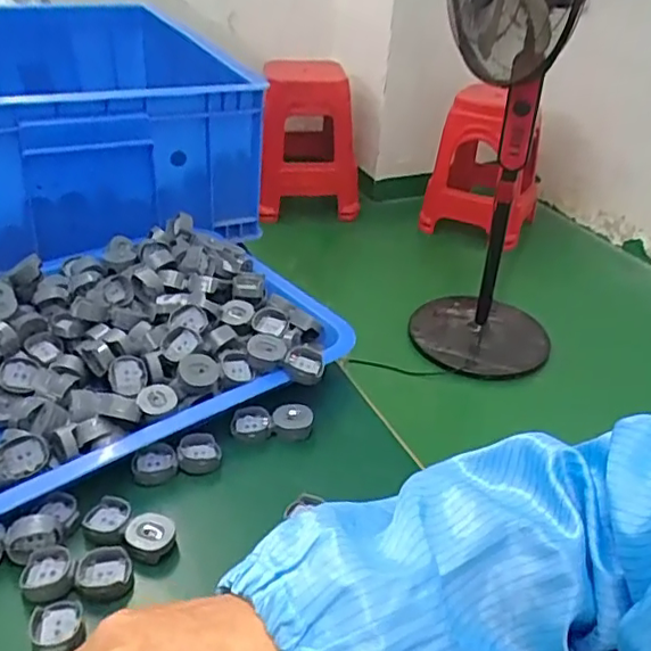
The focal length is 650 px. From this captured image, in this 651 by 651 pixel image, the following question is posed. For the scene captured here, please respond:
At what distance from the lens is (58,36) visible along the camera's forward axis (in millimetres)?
930

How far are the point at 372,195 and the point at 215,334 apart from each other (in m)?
2.089

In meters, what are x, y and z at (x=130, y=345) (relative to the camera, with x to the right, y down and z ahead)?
(-0.140, 0.014, 0.466)

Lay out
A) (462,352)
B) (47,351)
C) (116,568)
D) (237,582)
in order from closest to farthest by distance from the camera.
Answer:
1. (237,582)
2. (116,568)
3. (47,351)
4. (462,352)

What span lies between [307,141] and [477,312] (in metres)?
1.139

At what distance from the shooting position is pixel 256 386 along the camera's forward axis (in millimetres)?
469

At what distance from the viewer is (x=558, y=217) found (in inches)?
96.87

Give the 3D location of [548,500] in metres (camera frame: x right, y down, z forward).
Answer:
(0.120, 0.094, 0.349)

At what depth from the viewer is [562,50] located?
1197mm

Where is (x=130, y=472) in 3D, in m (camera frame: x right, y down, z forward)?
(-0.127, 0.096, 0.422)

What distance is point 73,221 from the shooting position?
0.619 meters

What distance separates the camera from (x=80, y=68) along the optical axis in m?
0.948

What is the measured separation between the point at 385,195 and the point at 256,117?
1.928 metres

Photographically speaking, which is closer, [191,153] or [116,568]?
[116,568]

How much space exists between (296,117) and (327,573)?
2.240 meters

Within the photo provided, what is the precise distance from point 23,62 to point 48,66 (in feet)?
0.108

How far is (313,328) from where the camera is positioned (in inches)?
20.68

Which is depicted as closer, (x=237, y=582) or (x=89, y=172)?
(x=237, y=582)

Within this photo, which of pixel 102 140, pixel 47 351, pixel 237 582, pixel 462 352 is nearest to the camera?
pixel 237 582

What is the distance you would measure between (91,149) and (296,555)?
1.420 ft

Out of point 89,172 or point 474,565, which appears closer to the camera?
point 474,565

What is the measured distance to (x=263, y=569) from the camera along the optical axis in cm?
29.8

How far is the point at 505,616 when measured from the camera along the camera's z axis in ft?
1.055
